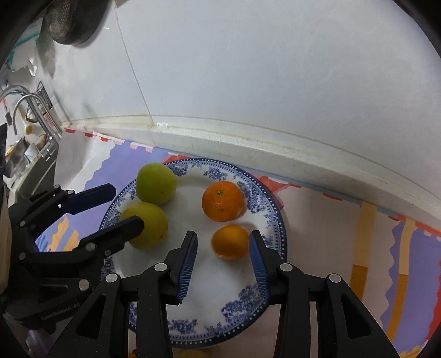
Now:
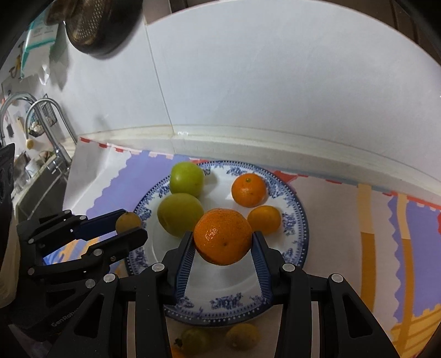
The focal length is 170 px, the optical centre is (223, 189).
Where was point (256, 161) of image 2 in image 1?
[240, 163]
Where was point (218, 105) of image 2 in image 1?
[196, 94]
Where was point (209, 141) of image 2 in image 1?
[187, 136]
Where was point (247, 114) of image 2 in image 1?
[230, 106]
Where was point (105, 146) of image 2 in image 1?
[91, 135]
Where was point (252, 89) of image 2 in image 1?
[235, 75]
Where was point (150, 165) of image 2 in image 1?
[129, 158]
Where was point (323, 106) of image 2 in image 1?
[330, 102]
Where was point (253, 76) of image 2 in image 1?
[236, 59]
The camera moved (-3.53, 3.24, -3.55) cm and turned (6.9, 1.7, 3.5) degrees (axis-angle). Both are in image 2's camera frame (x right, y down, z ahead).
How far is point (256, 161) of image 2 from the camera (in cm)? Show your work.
Match in image 1: (240, 163)
Lens distortion: small
Without the rotation = (240, 163) rotated by (-6.9, -1.7, -3.5) degrees = (234, 183)
Disparity in x = 234 - 256 = -22 px
Pixels from centre = 234 - 223 = 11 px
Depth = (focal length * move right - pixels from centre * move ahead) / disparity = (170 * (-3.53) - 11 * (-3.55)) / (-22) = (-600.1 - (-39.05)) / (-22) = -561.05 / (-22) = 25.5 cm
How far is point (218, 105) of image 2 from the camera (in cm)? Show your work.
Match in image 1: (196, 94)
Lens distortion: too large to triangulate
Depth: about 21.7 cm
